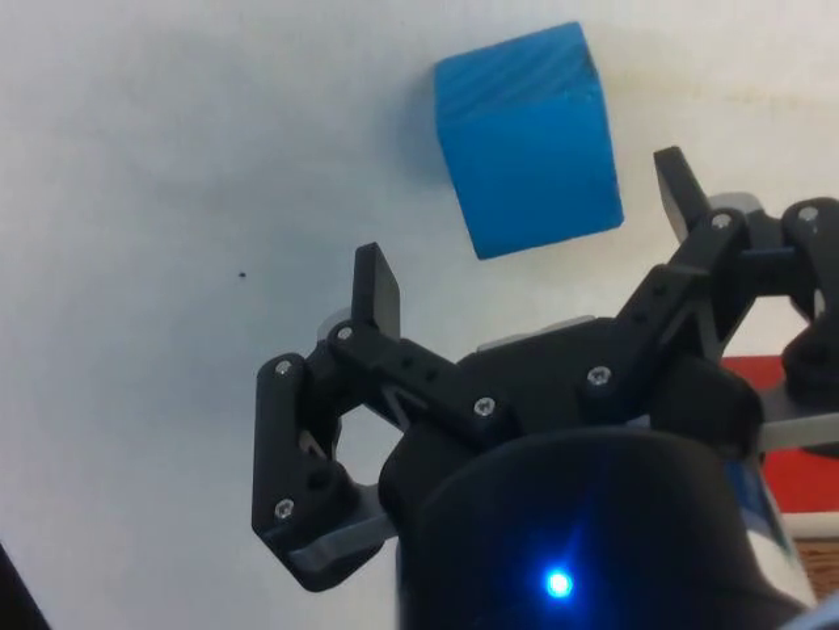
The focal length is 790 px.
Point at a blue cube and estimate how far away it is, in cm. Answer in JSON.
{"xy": [522, 124], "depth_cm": 22.7}
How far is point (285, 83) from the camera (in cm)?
27.5
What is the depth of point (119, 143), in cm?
29.2
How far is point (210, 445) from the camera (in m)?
0.398
